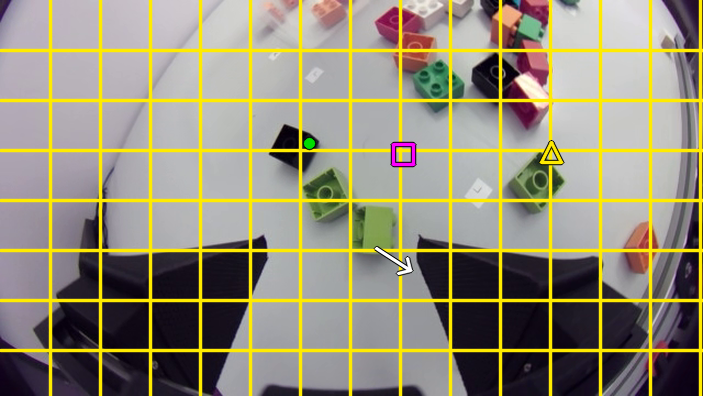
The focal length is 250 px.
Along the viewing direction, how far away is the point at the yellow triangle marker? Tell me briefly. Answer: Roughly 14.6 centimeters from the viewpoint.
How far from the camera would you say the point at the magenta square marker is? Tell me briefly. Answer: 19.4 centimeters, roughly.
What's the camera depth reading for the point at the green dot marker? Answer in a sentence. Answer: The depth is 21.0 centimeters.
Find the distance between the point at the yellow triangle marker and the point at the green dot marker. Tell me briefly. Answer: Straight line: 20.6 centimeters.
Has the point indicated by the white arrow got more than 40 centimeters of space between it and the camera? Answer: Nope
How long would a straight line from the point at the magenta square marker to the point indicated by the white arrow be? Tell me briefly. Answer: About 9.0 centimeters apart.
